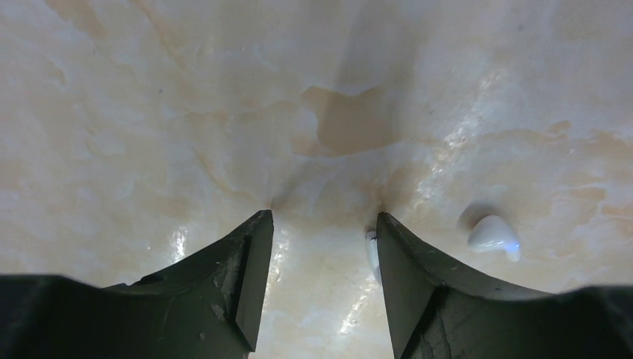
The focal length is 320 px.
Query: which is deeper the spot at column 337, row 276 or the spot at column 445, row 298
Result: Of the spot at column 337, row 276 and the spot at column 445, row 298, the one farther from the camera is the spot at column 337, row 276.
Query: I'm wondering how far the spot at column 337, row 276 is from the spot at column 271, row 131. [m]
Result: From the spot at column 271, row 131 to the spot at column 337, row 276 it is 0.086 metres.
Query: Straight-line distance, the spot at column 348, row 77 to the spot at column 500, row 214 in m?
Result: The real-world distance between the spot at column 348, row 77 and the spot at column 500, row 214 is approximately 0.091 metres.
